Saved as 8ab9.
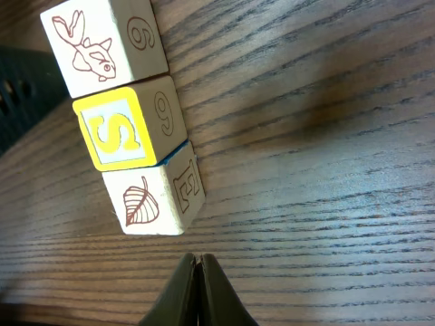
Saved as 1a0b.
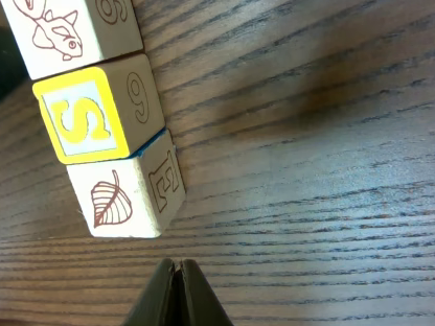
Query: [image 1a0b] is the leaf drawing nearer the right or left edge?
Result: Left.
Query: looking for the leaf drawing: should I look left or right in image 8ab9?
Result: Left.
